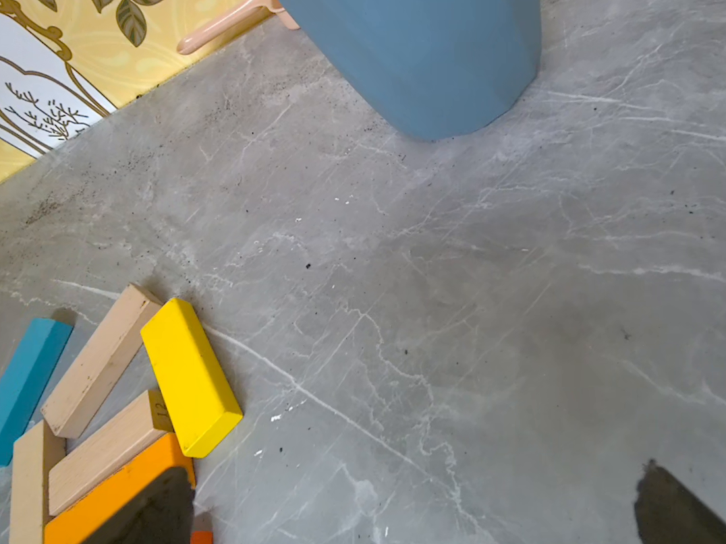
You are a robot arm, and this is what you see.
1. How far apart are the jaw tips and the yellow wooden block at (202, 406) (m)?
0.189 m
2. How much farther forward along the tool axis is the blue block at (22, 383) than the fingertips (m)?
0.173 m
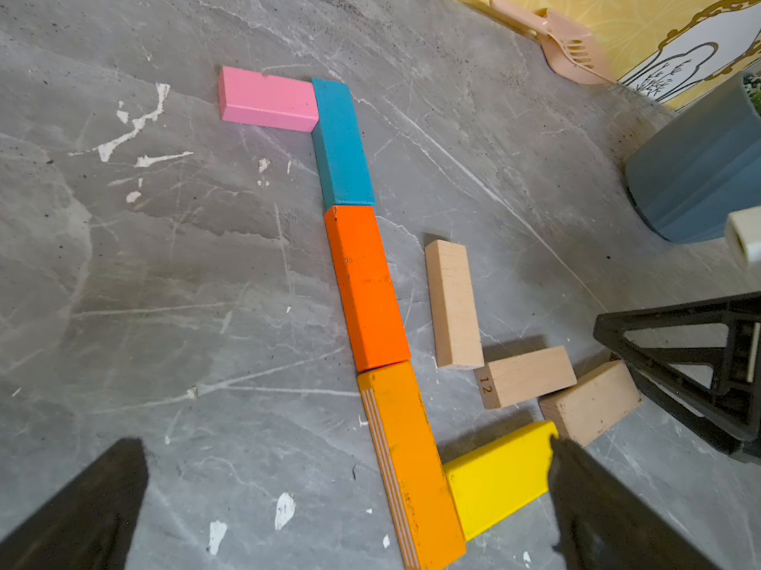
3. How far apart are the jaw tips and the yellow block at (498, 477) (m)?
0.170 m
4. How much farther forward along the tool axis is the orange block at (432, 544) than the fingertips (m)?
0.048 m
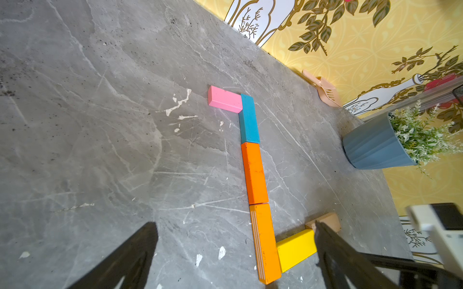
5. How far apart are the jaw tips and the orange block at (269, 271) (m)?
0.161 m
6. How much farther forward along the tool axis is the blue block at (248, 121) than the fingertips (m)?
0.204 m
